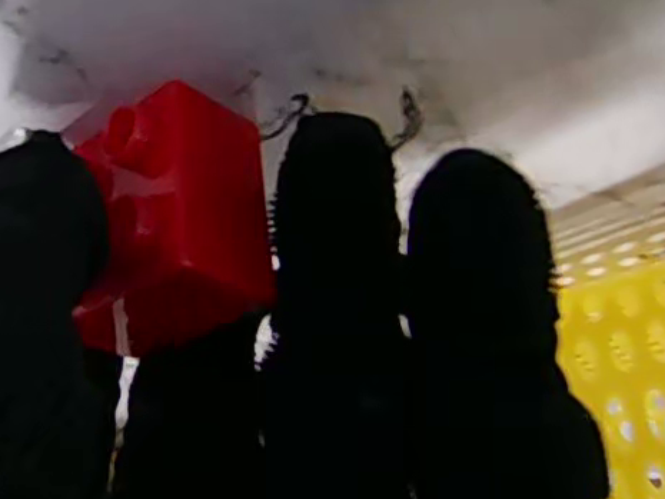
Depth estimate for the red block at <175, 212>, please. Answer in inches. 4.0 in
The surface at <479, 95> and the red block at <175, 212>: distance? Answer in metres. 0.054 m
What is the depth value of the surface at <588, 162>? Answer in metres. 0.152 m
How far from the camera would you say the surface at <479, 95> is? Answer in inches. 5.1 in
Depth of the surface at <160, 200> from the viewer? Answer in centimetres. 10.4 cm
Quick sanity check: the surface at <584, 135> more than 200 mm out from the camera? no
